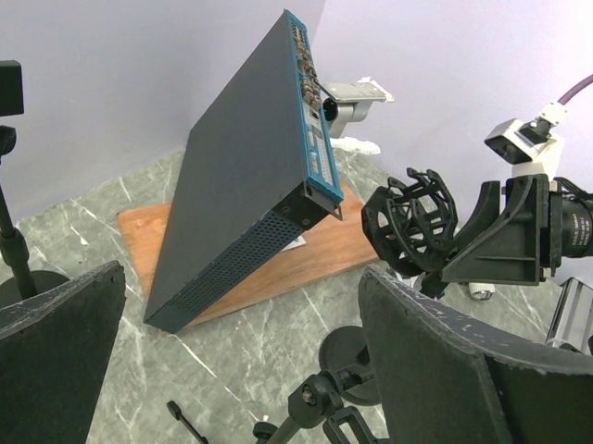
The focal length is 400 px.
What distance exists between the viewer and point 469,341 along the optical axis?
0.082m

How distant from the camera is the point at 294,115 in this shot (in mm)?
412

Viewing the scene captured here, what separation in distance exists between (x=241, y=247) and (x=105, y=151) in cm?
37.8

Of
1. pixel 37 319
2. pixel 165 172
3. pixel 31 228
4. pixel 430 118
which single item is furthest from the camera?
pixel 430 118

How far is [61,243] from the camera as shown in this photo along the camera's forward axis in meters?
0.551

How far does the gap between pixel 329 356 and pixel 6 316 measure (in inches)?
19.50

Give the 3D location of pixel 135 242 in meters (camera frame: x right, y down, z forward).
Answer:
(-0.242, 0.031, 0.580)

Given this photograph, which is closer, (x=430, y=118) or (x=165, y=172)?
(x=165, y=172)

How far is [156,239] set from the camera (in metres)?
0.592

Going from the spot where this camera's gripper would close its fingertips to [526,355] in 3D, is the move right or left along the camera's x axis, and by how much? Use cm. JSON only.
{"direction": "right", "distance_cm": 6.1}

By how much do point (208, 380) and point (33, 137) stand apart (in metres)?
0.398

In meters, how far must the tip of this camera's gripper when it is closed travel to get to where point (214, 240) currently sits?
0.278

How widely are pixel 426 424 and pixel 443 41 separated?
0.808 meters

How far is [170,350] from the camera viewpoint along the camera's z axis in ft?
1.623

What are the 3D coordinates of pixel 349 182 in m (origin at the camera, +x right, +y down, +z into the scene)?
(0.109, -0.082, 0.852)

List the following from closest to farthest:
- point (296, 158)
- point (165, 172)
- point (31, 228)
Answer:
point (296, 158) → point (31, 228) → point (165, 172)

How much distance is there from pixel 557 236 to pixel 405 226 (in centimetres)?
14.0

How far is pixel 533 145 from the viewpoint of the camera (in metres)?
0.407

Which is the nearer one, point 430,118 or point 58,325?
point 58,325

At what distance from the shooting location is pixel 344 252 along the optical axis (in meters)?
0.685

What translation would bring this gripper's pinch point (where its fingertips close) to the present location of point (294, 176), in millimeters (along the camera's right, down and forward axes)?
(18, -58, 198)

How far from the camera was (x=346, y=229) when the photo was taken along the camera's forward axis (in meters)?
0.726

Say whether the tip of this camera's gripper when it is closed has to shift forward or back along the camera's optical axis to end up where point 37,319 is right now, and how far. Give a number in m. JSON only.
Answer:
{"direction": "back", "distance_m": 0.063}

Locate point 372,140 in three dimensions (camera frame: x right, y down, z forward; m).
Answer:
(0.173, -0.188, 0.942)

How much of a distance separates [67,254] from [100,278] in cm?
49.9

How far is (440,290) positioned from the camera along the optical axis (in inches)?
16.26

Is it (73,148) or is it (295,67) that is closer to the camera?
(295,67)
